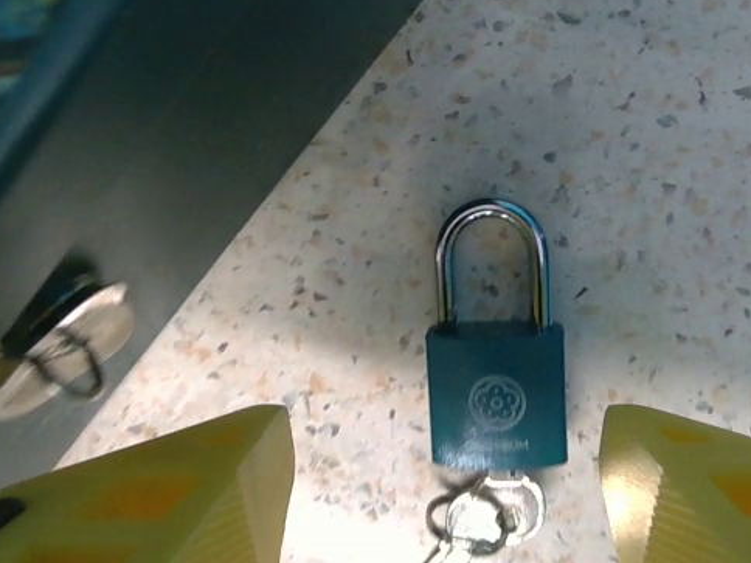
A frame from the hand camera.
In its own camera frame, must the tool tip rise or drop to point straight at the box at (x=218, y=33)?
Up

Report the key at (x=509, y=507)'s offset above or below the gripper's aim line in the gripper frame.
Down 0.032 m

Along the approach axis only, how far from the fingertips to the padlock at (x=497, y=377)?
0.014 m

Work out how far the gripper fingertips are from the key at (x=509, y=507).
0.036 m

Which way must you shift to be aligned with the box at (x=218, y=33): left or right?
Left

